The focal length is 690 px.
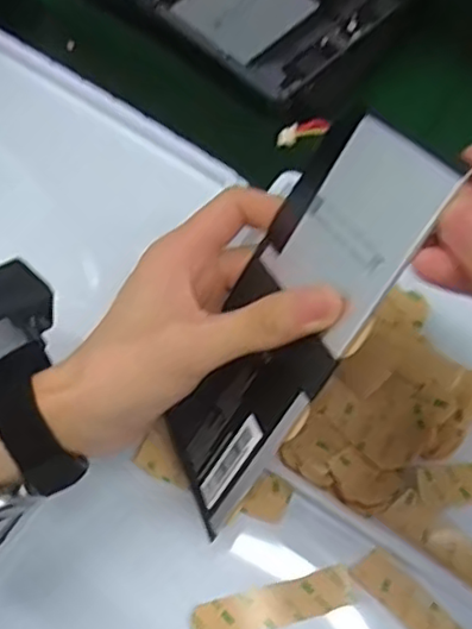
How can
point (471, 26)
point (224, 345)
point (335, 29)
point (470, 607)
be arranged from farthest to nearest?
point (471, 26) > point (335, 29) > point (470, 607) > point (224, 345)

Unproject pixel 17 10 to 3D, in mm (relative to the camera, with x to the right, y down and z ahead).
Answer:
(-147, -203, 477)

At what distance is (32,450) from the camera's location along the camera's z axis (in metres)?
0.285

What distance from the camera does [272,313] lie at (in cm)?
26.3

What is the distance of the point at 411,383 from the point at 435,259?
146 millimetres

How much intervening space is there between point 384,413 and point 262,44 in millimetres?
262

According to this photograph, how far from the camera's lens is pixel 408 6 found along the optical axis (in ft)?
1.603

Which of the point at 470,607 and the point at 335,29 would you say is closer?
the point at 470,607

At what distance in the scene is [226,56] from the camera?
472mm

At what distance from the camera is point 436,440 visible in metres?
0.352

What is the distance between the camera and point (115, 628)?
13.76 inches

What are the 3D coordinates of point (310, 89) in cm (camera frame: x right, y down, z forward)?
(4.7, -14.3, 45.9)

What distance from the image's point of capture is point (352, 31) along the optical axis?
0.478 metres

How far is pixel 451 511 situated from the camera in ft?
1.147

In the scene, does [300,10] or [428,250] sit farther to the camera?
[300,10]

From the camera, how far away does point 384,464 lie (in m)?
0.350

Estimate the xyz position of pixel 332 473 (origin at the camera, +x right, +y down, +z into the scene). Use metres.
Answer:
(0.049, 0.081, 0.347)

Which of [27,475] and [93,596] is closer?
[27,475]

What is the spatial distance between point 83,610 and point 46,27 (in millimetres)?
376

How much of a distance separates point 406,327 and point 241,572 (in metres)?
0.162

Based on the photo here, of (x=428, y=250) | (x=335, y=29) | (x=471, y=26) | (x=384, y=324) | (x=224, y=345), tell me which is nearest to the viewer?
(x=428, y=250)

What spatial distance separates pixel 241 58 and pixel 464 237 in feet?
0.945

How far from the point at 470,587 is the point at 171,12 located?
40.5 centimetres
